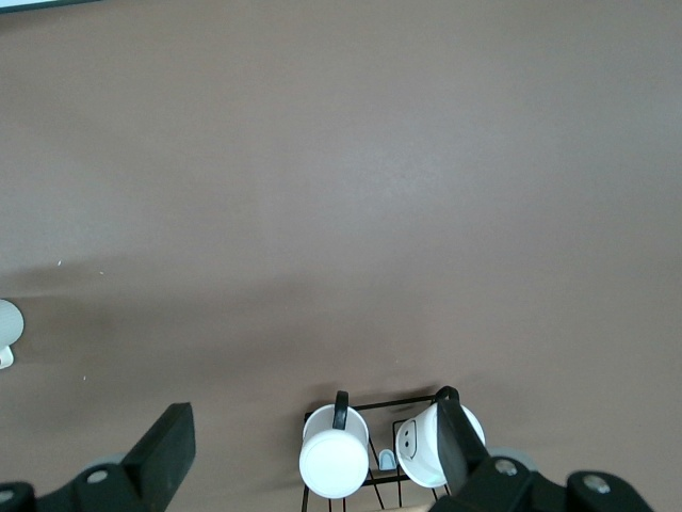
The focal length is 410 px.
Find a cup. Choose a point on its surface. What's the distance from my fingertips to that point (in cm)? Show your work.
Where the fingertips would meet: pixel (316, 407), depth ≈ 16.4 cm
Cup: pixel (335, 459), depth ≈ 51.9 cm
Forward = object depth - fingertip depth = 51.9 - 16.4 = 35.5 cm
Right of the fingertips ≈ 0.0 cm
Down from the fingertips ≈ 19.5 cm
Straight-line distance = √(forward² + right² + down²) = √(35.5² + 0.0² + 19.5²) = 40.5 cm
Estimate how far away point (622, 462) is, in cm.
68.0
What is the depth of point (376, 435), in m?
0.67
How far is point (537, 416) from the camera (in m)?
0.67
